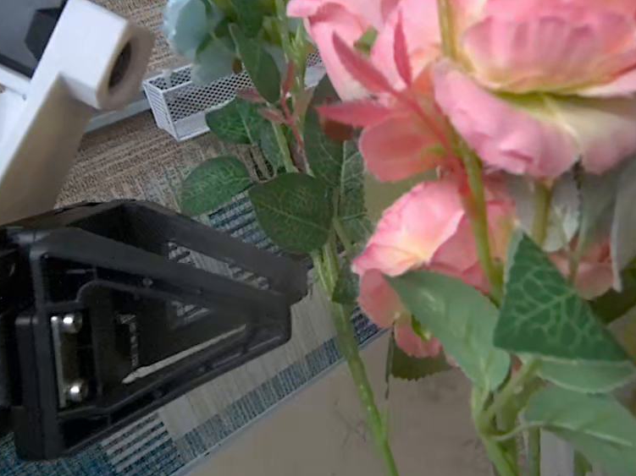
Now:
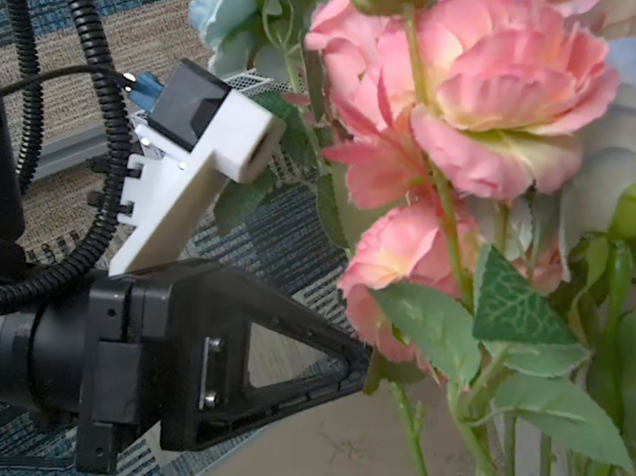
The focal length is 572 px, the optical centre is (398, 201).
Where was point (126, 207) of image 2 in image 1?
moved
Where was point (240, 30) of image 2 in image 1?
moved
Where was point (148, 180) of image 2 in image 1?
moved
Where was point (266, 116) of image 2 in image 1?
moved
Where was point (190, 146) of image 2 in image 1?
moved
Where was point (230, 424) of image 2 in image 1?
moved
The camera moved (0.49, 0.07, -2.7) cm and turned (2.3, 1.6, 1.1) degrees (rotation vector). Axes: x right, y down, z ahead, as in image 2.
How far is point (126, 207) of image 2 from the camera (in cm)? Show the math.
Same point in image 1: it moved, so can't triangulate
Depth ≈ 22.3 cm
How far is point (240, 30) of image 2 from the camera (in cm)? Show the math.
Same point in image 1: it moved, so can't triangulate
Depth ≈ 24.6 cm
